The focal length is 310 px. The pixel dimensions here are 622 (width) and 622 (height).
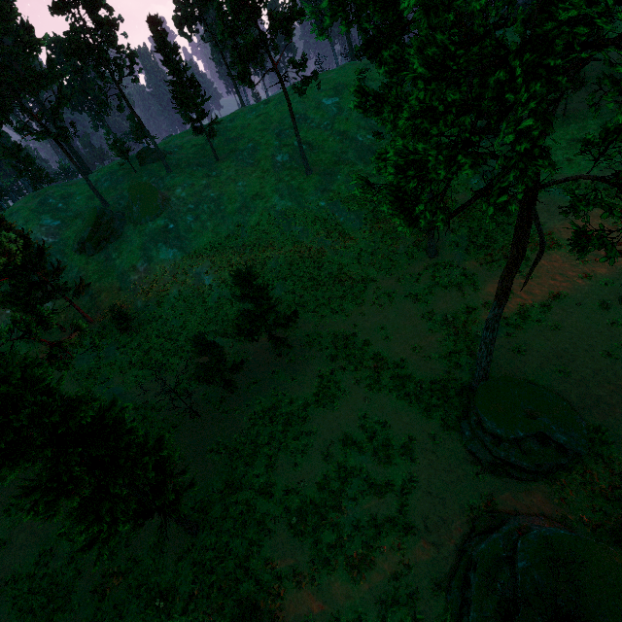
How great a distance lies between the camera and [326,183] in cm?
3903

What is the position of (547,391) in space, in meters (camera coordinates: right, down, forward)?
(13.72, 4.65, 18.03)

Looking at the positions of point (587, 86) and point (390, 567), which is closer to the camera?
point (390, 567)

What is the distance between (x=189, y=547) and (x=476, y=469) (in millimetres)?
16184

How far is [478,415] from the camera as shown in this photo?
16656mm

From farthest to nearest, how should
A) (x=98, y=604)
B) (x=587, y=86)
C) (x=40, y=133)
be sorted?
1. (x=40, y=133)
2. (x=587, y=86)
3. (x=98, y=604)

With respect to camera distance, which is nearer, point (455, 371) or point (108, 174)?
point (455, 371)

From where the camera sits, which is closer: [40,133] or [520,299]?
[520,299]

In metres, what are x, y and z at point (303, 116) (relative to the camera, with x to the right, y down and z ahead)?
(-1.13, -30.13, 48.09)

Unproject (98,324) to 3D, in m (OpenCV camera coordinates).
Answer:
(-22.32, 1.38, 32.69)

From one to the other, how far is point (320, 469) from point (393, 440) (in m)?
4.75

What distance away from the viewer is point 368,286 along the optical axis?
2934cm

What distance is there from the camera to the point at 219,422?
22.0 m

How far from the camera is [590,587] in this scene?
10523 millimetres

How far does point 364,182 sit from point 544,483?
17050mm

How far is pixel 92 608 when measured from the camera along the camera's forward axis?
1596 cm

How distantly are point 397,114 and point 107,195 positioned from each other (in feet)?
170

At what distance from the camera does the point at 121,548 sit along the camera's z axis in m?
17.6

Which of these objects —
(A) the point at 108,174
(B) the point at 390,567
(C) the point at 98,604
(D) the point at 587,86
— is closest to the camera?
(B) the point at 390,567

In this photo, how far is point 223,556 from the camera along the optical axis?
1653 cm

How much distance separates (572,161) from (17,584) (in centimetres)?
5380

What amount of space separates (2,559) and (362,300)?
29.6 m

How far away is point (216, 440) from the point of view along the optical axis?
69.2 feet
